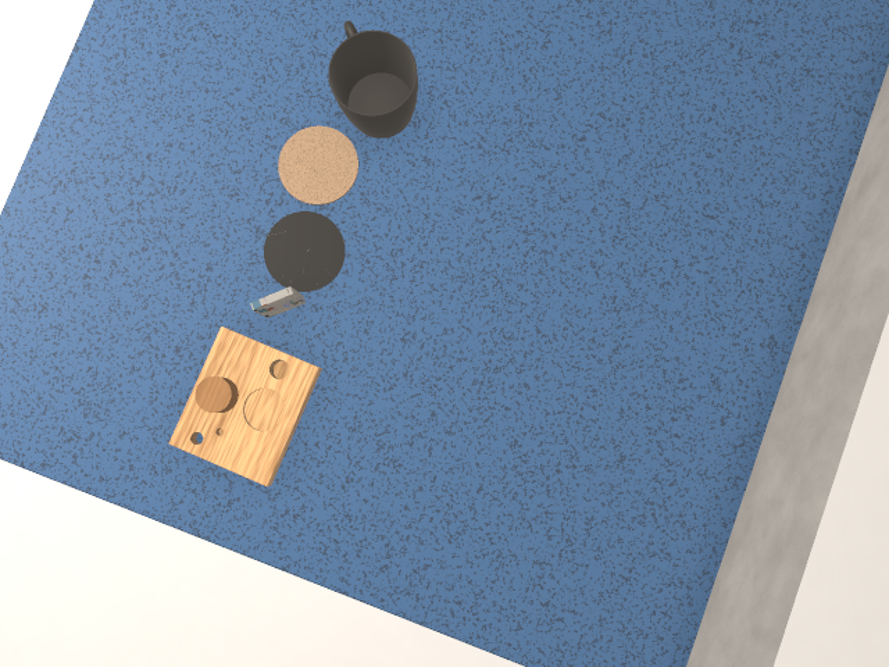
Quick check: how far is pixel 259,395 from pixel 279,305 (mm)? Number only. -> 107
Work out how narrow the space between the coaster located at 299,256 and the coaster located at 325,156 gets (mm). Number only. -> 9
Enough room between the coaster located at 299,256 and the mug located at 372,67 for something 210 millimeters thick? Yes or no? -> no
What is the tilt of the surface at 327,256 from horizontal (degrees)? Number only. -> 0
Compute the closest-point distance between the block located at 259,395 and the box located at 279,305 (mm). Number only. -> 29
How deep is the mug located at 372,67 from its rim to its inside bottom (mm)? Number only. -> 86
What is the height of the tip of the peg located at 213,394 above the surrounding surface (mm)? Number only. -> 28
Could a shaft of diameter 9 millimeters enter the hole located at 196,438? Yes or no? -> yes
